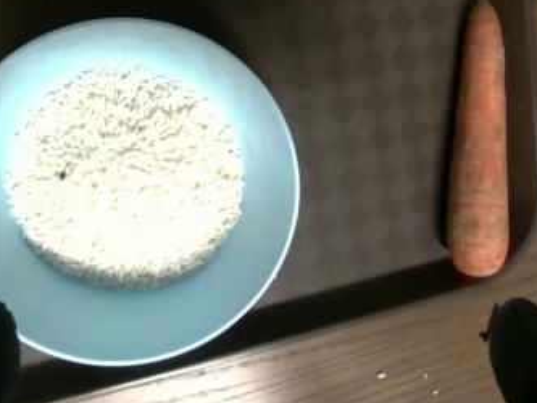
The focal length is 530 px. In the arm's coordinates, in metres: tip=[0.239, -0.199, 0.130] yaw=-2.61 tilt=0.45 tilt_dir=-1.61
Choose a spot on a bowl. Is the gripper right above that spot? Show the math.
Bowl: at (94, 326)
Where the gripper would land: (171, 203)
Gap right in the image: about -0.030 m
Gap up in the image: about -0.043 m
Image right, in the arm's axes = (cos(yaw), sin(yaw)) = (cos(-2.61), sin(-2.61)) = (-0.862, -0.507)
Image up, in the arm's axes = (-sin(yaw), cos(yaw)) = (0.507, -0.862)
Move = gap right * image right + gap up * image up = -0.030 * (-0.862, -0.507) + (-0.043) * (0.507, -0.862) = (0.004, 0.052) m
Target = tip + move = (0.239, -0.199) + (0.004, 0.052) = (0.243, -0.147) m
Distance to move = sqrt(0.004^2 + 0.052^2) = 0.052 m
Lined up (within 0.02 m)? 0.052 >= 0.02, so no
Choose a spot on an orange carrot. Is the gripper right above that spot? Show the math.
Orange carrot: at (478, 189)
Where the gripper would land: (171, 203)
Gap right in the image: about 0.136 m
Gap up in the image: about 0.003 m
Image right, in the arm's axes = (cos(yaw), sin(yaw)) = (cos(-2.61), sin(-2.61)) = (-0.862, -0.507)
Image up, in the arm's axes = (-sin(yaw), cos(yaw)) = (0.507, -0.862)
Move = gap right * image right + gap up * image up = 0.136 * (-0.862, -0.507) + 0.003 * (0.507, -0.862) = (-0.116, -0.072) m
Target = tip + move = (0.239, -0.199) + (-0.116, -0.072) = (0.123, -0.271) m
Distance to move = sqrt((-0.116)^2 + (-0.072)^2) = 0.137 m
Lined up (within 0.02 m)? 0.137 >= 0.02, so no
